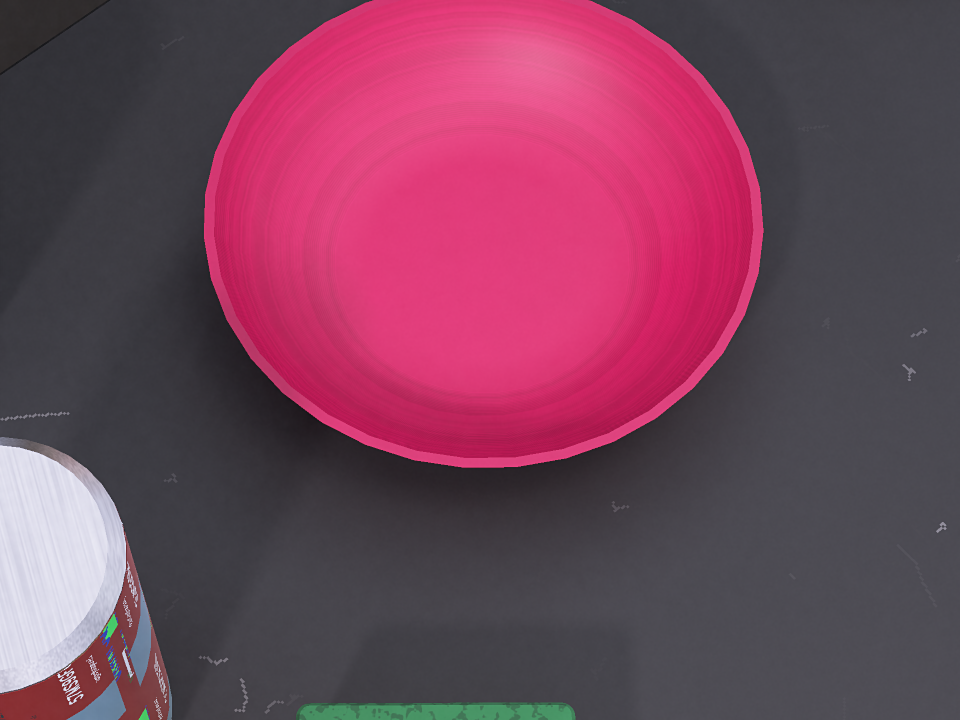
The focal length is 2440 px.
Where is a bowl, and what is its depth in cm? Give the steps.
Location: (483, 227)
Endpoints: (204, 234), (762, 234)
Size in pixels = 762 - 204 = 558 px
Actual size: about 16.5 cm
Depth = focal length * actual size / size in pixels = 2440 * 16.5 / 558 = 72.2 cm
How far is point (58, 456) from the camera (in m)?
0.592
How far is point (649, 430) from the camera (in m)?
0.730
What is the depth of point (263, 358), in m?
0.701
